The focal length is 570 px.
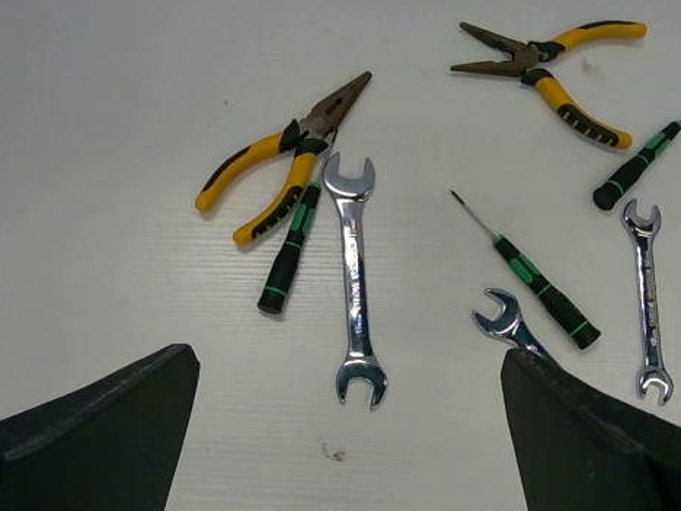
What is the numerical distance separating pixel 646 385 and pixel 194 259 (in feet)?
1.06

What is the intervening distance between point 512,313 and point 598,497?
31.1cm

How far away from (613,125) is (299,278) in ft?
0.88

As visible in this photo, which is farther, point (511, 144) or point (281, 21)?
point (281, 21)

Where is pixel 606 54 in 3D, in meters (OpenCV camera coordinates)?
(0.213, -0.161, 0.453)

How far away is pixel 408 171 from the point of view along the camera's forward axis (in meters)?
0.42

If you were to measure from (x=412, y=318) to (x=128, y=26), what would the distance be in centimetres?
31.0

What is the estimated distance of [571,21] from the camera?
462mm

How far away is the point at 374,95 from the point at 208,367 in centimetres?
23.4

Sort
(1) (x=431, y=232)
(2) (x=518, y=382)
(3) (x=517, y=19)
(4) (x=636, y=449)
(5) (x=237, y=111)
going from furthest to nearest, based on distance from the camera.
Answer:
1. (3) (x=517, y=19)
2. (5) (x=237, y=111)
3. (1) (x=431, y=232)
4. (2) (x=518, y=382)
5. (4) (x=636, y=449)

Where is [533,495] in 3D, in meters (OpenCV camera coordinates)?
(0.042, 0.052, 0.118)

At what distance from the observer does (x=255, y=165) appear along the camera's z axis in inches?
16.49

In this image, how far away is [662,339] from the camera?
38.4cm

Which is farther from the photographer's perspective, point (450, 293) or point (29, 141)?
point (29, 141)

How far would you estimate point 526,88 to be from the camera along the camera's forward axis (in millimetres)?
442

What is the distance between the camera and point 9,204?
1.342 feet

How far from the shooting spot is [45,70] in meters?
0.44

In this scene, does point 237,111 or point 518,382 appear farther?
point 237,111

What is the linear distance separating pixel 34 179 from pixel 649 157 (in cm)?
44.7

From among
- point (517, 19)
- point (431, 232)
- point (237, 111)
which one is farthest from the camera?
point (517, 19)

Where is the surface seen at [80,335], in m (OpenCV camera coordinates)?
(-0.172, 0.053, 0.382)

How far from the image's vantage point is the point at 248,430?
1.194ft

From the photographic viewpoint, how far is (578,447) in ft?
0.31
